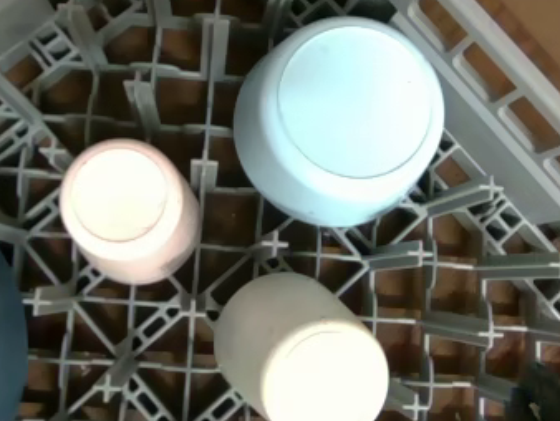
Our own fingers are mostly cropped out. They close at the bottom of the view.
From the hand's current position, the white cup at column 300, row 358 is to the right.
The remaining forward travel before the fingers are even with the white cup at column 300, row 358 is 11.0 centimetres.
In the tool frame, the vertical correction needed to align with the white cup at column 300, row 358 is 7.7 centimetres down.
